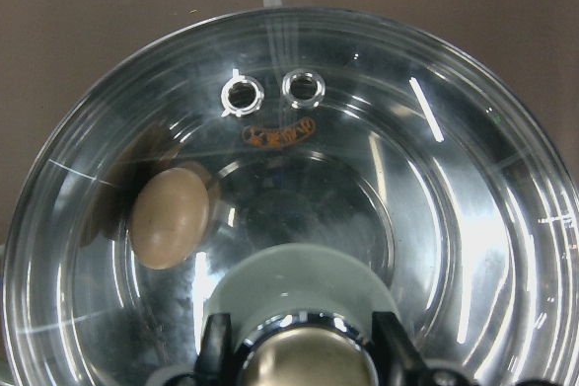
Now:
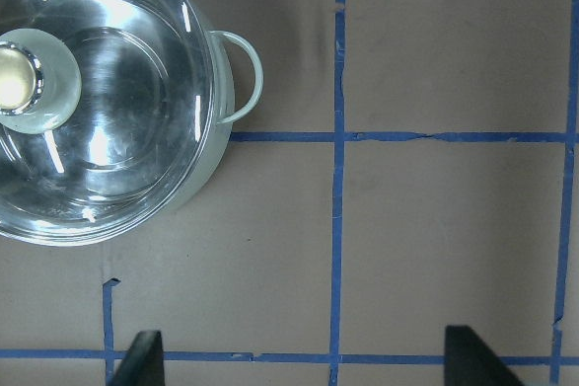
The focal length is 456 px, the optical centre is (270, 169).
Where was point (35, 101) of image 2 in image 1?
out of view
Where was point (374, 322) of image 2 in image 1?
out of view
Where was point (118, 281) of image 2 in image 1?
out of view
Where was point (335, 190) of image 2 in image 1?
out of view
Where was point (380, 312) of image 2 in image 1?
out of view
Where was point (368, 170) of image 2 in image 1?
out of view
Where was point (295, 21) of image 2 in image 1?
[553, 128]
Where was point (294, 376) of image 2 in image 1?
out of view
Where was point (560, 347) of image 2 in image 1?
out of view
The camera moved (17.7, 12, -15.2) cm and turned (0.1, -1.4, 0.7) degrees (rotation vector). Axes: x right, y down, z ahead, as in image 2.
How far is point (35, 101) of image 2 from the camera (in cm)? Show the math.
Same point in image 1: out of view, so can't triangulate
Estimated depth ≈ 28.2 cm
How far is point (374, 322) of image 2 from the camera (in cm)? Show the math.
Same point in image 1: out of view, so can't triangulate
Estimated depth ≈ 48.1 cm
